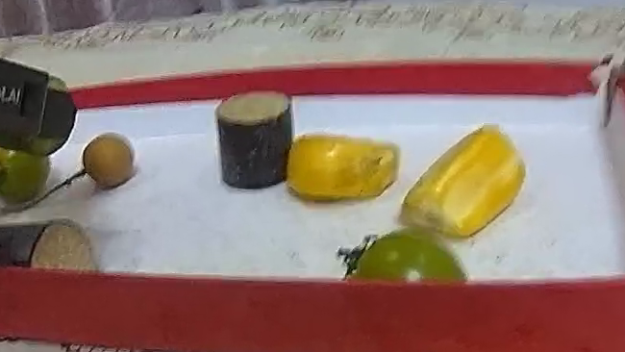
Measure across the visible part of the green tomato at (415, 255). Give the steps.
Physical size ≈ 2.7 cm
Edges: (360, 254), (455, 257)
Size in the image = sqrt((455 - 360)^2 + (257 - 254)^2) = 95 px
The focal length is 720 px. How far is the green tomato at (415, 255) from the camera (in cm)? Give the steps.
Distance = focal length * physical size / size in the image = 720 * 2.7 / 95 = 20.5 cm
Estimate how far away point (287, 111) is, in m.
0.303
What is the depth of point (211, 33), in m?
0.593
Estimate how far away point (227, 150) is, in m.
0.307
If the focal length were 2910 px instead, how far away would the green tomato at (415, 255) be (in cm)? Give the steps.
Distance = focal length * physical size / size in the image = 2910 * 2.7 / 95 = 82.7 cm
